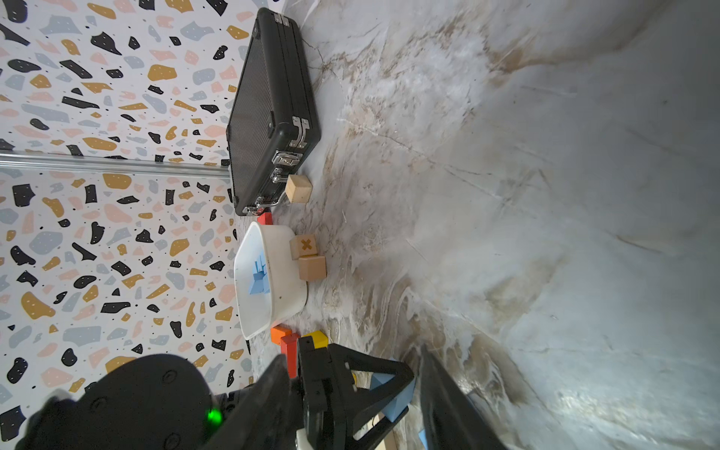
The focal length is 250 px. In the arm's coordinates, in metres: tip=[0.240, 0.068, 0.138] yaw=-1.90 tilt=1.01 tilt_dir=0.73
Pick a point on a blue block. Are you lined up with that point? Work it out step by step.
Blue block: at (401, 400)
Going straight down, the gripper lands at: (510, 302)
Gap right in the picture: about -0.079 m
Gap up in the picture: about -0.101 m
Picture right, in the arm's axes = (cos(yaw), sin(yaw)) = (cos(-1.90), sin(-1.90)) = (-0.323, -0.946)
Picture up, in the arm's axes = (-sin(yaw), cos(yaw)) = (0.946, -0.323)
Move = gap right * picture right + gap up * picture up = -0.079 * (-0.323, -0.946) + (-0.101) * (0.946, -0.323) = (-0.070, 0.107) m
New position = tip + move = (0.240, 0.068) + (-0.070, 0.107) = (0.170, 0.175) m
Length of the move = sqrt((-0.070)^2 + 0.107^2) = 0.128 m
Lined up (within 0.02 m)? 0.128 >= 0.02, so no
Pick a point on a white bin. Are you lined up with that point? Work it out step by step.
White bin: at (281, 302)
Going straight down, the gripper lands at: (510, 302)
Gap right in the picture: about -0.289 m
Gap up in the picture: about -0.069 m
Picture right, in the arm's axes = (cos(yaw), sin(yaw)) = (cos(-1.90), sin(-1.90)) = (-0.323, -0.946)
Picture up, in the arm's axes = (-sin(yaw), cos(yaw)) = (0.946, -0.323)
Move = gap right * picture right + gap up * picture up = -0.289 * (-0.323, -0.946) + (-0.069) * (0.946, -0.323) = (0.028, 0.296) m
New position = tip + move = (0.240, 0.068) + (0.028, 0.296) = (0.268, 0.364) m
Length of the move = sqrt(0.028^2 + 0.296^2) = 0.297 m
Lined up (within 0.02 m)? 0.297 >= 0.02, so no
